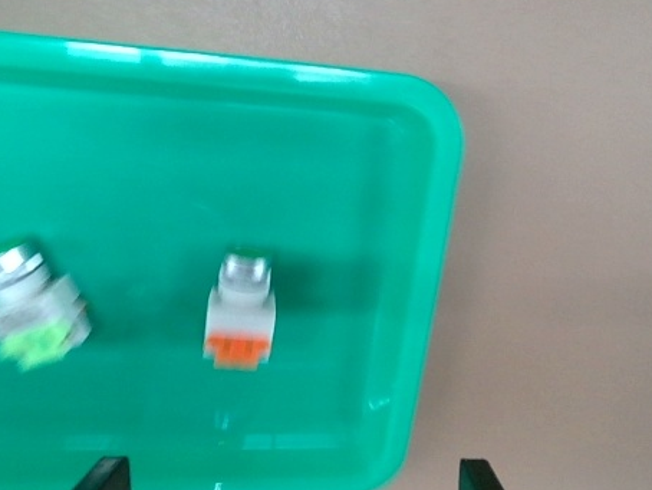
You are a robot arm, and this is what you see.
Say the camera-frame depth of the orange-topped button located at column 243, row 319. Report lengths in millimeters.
296
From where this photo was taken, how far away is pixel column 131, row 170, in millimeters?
291
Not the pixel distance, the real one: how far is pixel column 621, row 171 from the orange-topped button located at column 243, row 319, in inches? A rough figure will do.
9
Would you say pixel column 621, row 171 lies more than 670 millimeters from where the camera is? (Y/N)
N
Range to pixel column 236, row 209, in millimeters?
306
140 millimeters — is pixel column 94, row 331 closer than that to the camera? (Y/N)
N
